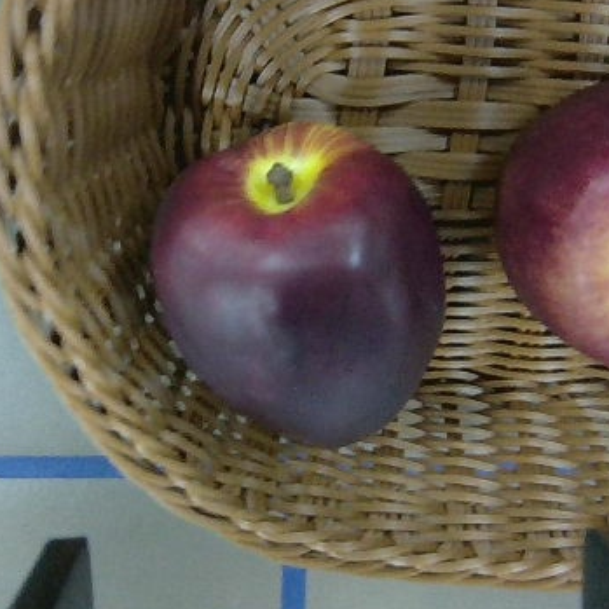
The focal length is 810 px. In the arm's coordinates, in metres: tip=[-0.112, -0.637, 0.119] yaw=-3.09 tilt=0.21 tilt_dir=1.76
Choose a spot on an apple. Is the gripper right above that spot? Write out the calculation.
Apple: pixel (297, 262)
Going straight down, the gripper lands at: (313, 429)
Offset right in the image ≈ -0.004 m
Offset up in the image ≈ 0.047 m
Image right, in the arm's axes = (cos(yaw), sin(yaw)) = (cos(-3.09), sin(-3.09)) = (-0.999, -0.052)
Image up, in the arm's axes = (-sin(yaw), cos(yaw)) = (0.052, -0.999)
Move = offset right × image right + offset up × image up = -0.004 × (-0.999, -0.052) + 0.047 × (0.052, -0.999) = (0.006, -0.047) m
New position = tip + move = (-0.112, -0.637) + (0.006, -0.047) = (-0.106, -0.684) m
Length of the move = √(0.006² + (-0.047)²) = 0.047 m
Lined up (within 0.02 m)? 0.047 ≥ 0.02, so no
